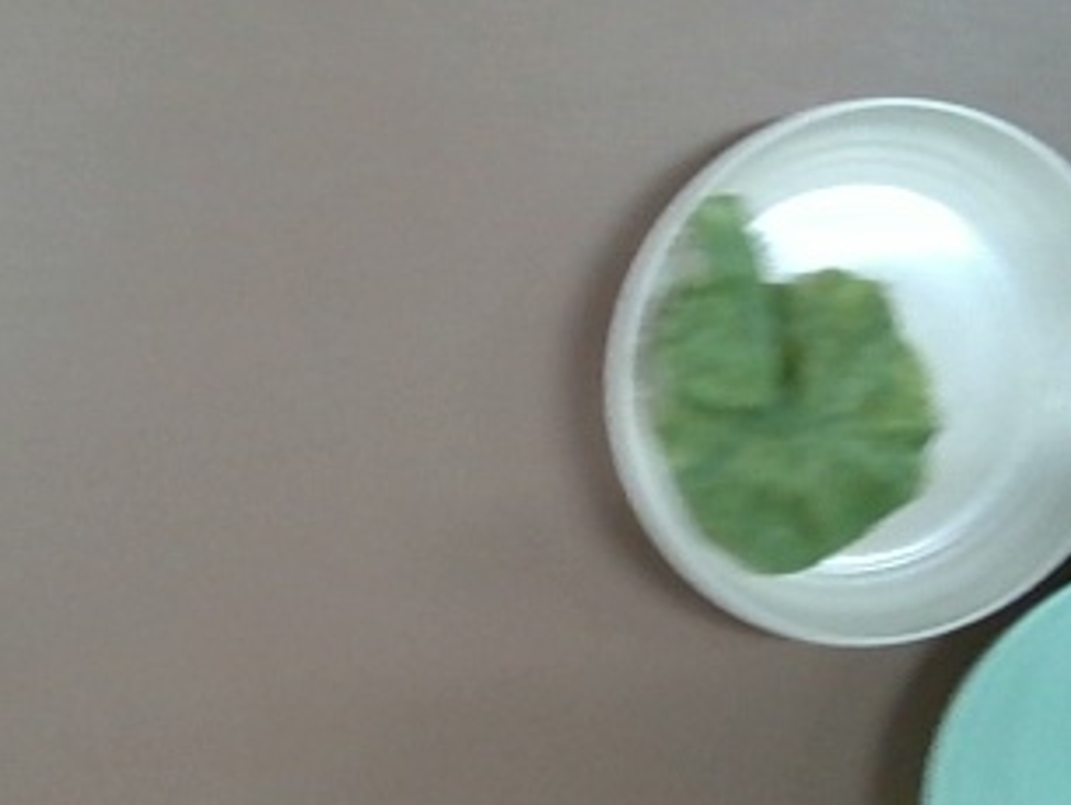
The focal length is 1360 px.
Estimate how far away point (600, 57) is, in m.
0.486
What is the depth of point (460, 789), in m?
0.521
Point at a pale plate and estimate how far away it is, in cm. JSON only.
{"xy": [999, 257], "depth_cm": 49.8}
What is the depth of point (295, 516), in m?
0.502
